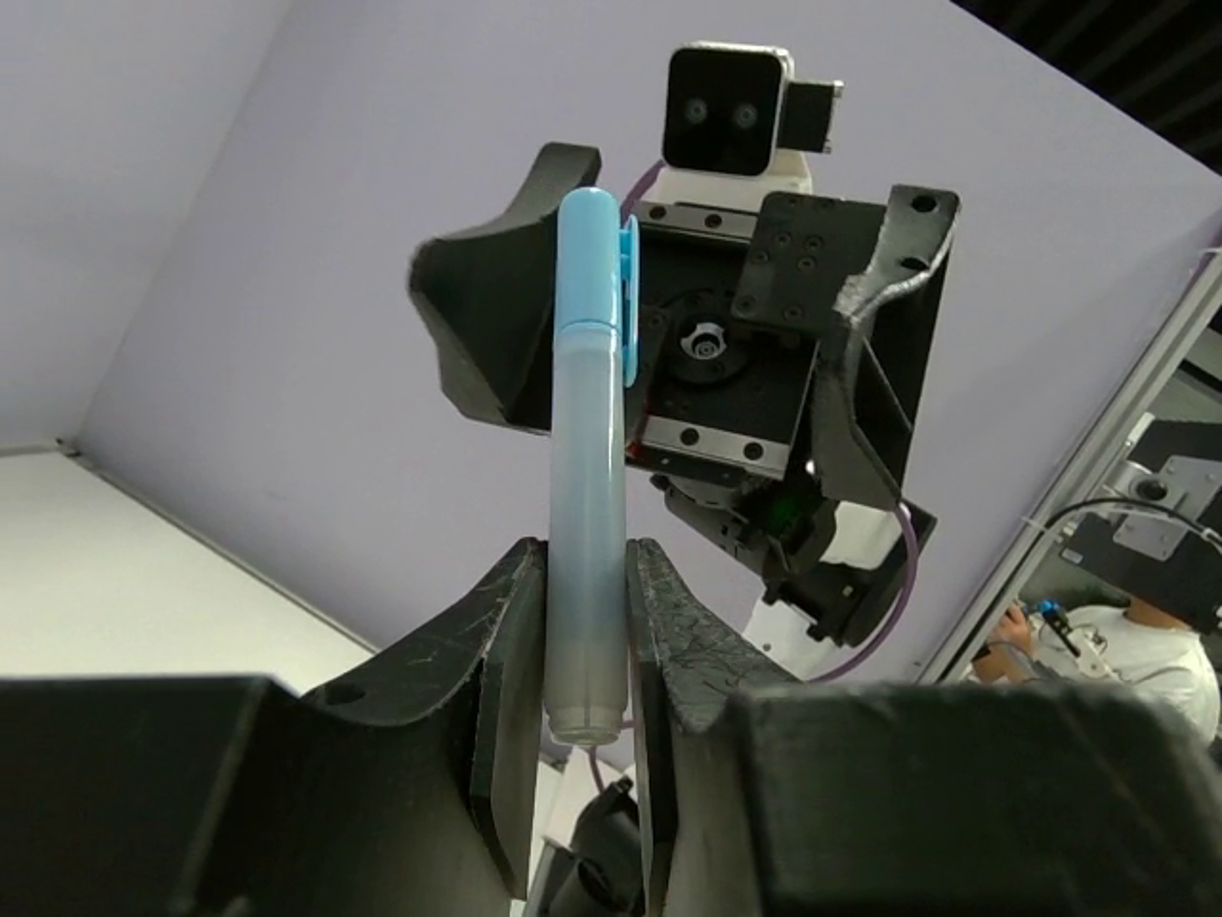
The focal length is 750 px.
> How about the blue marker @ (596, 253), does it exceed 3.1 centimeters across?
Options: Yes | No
No
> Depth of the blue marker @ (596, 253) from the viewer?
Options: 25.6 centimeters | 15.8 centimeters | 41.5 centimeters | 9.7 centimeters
15.8 centimeters
